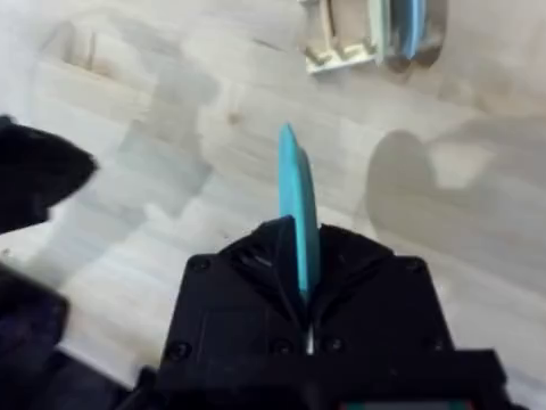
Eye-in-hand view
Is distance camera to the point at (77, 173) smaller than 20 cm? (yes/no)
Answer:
No
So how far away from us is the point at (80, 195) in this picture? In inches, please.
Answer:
21.2 in
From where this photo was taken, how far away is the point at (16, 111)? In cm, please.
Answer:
55.7 cm
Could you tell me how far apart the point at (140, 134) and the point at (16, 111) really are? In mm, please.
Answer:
188 mm
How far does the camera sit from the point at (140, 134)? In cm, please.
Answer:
49.8 cm
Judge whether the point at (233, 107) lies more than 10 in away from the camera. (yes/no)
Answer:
Yes
